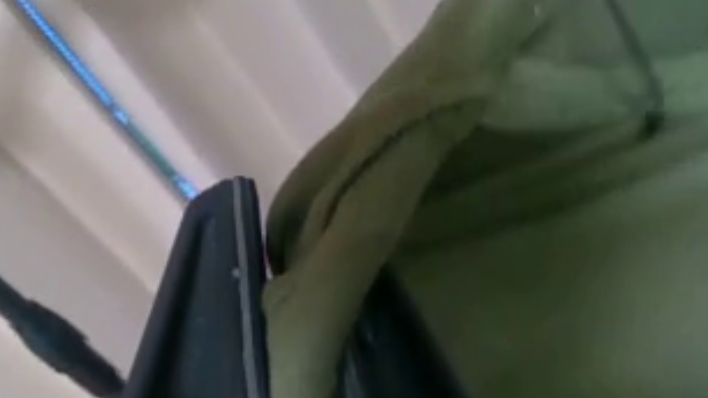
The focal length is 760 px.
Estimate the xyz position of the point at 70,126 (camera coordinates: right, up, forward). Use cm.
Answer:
(-27.2, 7.1, 68.8)

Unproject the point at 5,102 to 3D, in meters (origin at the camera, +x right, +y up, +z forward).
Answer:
(-0.330, 0.093, 0.671)

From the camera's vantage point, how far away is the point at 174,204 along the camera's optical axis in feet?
2.493

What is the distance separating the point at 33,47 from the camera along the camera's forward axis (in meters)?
0.625

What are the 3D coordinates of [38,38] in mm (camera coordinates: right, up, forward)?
(-274, 141, 621)

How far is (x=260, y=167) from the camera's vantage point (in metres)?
0.829

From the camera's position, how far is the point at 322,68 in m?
0.770

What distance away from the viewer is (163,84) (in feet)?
2.294

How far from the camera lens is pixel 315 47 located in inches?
29.53

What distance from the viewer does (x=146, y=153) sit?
0.718 m

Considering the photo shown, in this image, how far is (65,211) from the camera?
2.564ft

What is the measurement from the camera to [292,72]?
783 mm

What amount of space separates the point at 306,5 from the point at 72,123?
0.815 ft
